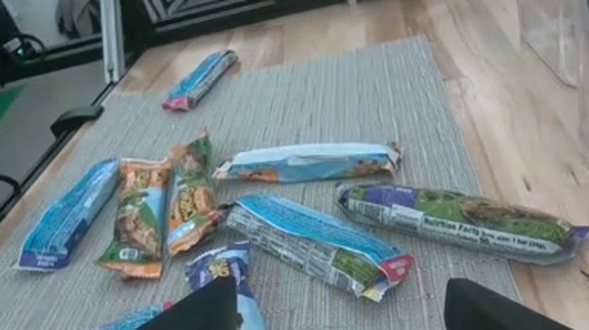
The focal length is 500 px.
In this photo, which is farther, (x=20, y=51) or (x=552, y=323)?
(x=20, y=51)

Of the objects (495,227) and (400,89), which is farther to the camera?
(400,89)

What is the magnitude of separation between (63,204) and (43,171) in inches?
5.22

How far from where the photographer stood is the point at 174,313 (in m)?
0.082

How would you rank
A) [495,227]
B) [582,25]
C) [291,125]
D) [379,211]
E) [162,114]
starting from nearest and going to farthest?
[495,227], [379,211], [582,25], [291,125], [162,114]

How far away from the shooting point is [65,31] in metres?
3.645

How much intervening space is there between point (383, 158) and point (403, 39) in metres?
0.253

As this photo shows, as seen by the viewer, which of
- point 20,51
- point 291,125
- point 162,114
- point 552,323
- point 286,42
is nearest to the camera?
point 552,323

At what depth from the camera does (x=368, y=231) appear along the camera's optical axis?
0.297 m

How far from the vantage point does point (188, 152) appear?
405mm

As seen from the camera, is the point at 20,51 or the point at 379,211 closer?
the point at 379,211

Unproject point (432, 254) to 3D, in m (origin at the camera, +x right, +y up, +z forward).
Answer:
(0.076, -0.049, 0.271)

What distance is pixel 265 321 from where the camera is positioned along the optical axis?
0.258 m

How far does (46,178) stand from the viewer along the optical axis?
18.45 inches

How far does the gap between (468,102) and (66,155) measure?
382mm

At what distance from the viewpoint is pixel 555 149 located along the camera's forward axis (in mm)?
324

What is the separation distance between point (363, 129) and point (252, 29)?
1.178 feet

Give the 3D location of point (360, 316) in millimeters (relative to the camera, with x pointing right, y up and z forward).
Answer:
(33, -77, 247)

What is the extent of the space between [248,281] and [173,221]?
8.4 cm

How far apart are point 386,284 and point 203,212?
141 millimetres

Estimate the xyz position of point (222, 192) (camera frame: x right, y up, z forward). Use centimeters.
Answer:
(-5.4, -2.1, 37.3)

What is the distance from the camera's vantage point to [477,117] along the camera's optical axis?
1.248 feet

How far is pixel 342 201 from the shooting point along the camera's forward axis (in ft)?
1.019
